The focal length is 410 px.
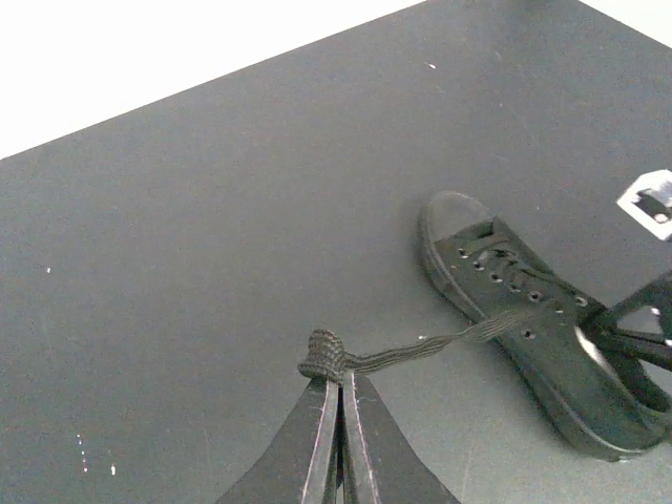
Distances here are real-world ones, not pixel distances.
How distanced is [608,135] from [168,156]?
20.27 inches

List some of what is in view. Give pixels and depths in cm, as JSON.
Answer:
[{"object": "shoe", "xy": [536, 315], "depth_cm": 31.1}]

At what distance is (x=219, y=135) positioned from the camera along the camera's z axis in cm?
48.6

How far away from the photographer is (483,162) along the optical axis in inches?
18.12

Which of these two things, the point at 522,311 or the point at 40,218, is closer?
the point at 522,311

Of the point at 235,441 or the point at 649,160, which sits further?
the point at 649,160

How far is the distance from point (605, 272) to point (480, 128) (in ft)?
0.702

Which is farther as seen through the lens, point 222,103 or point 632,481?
point 222,103

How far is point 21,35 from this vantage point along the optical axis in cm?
40.5

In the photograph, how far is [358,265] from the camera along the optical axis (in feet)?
1.281

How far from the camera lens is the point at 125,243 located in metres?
0.407

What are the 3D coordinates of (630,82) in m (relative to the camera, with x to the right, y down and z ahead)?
(0.385, -0.227, 0.534)

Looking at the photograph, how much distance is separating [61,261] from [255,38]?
0.364m

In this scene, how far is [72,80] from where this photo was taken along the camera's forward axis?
0.456m

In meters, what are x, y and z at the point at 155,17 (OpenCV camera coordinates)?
(-0.203, -0.267, 0.457)

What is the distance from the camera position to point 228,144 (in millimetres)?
478

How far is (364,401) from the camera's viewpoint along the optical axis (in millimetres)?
77

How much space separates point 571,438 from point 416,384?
115mm
